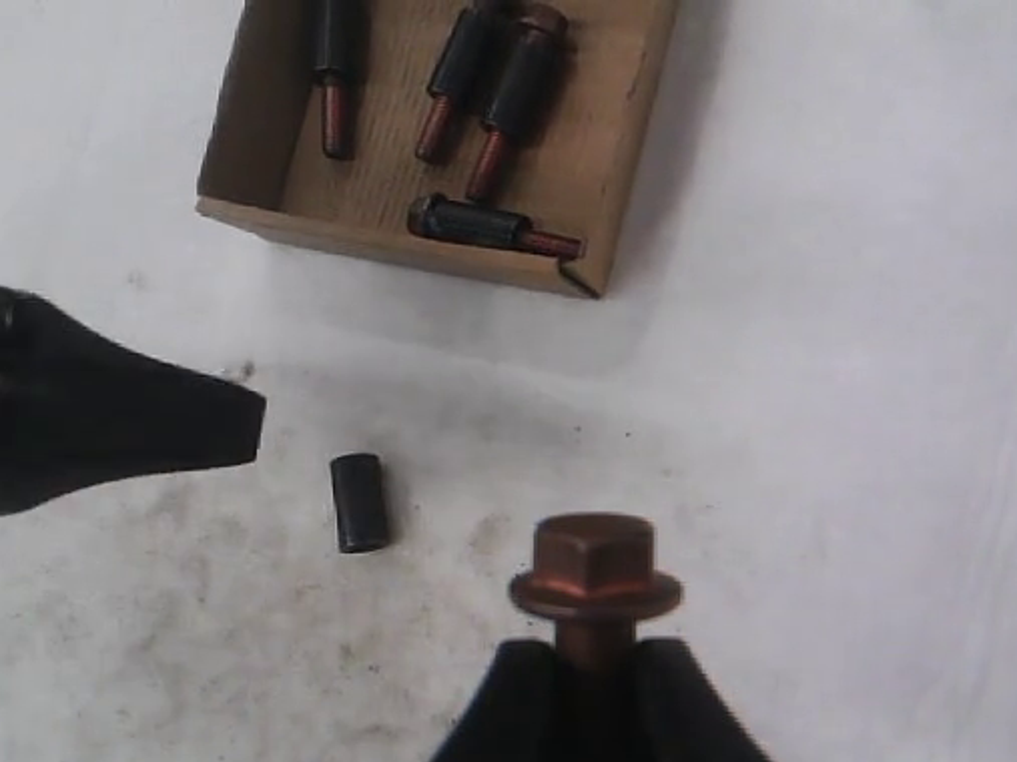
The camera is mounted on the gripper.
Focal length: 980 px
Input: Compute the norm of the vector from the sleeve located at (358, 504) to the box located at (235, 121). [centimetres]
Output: 15.7
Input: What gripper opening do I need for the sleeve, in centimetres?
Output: 1.8
